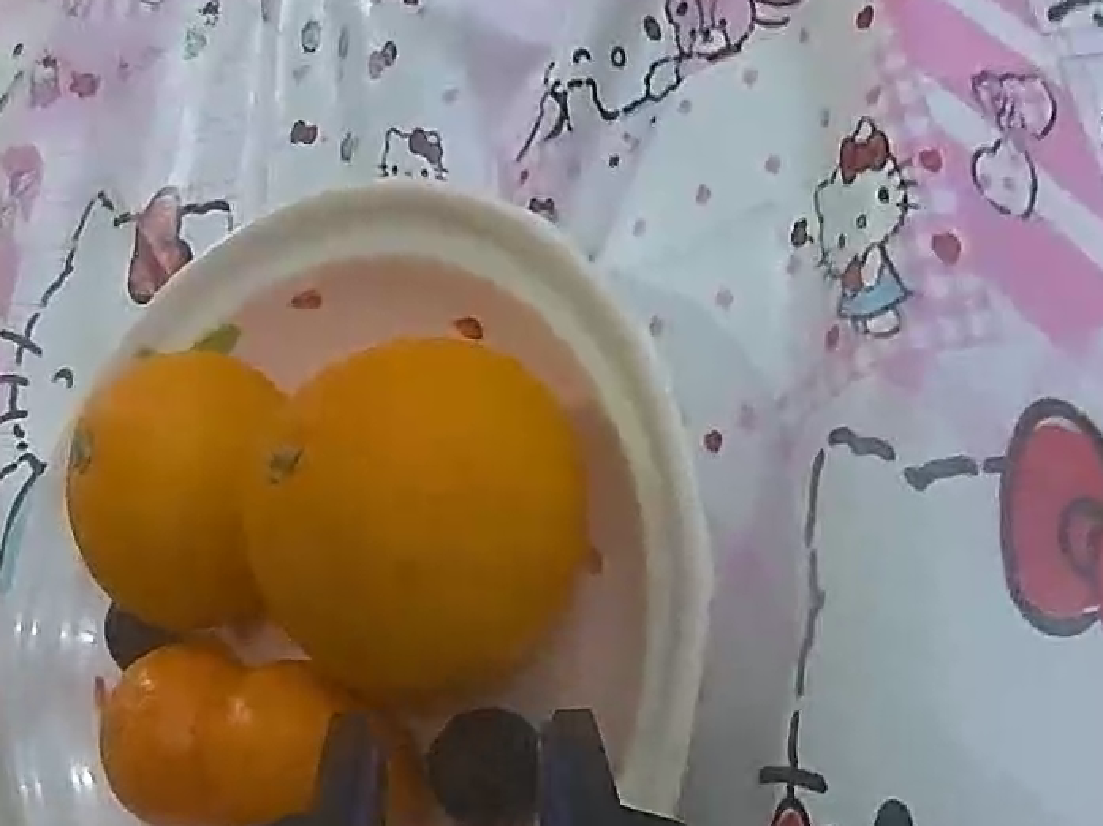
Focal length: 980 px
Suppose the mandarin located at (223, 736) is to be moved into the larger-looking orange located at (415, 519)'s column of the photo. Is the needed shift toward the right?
Yes
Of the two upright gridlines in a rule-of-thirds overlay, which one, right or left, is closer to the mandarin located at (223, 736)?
Left
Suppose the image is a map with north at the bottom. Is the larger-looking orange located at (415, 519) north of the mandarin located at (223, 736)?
No
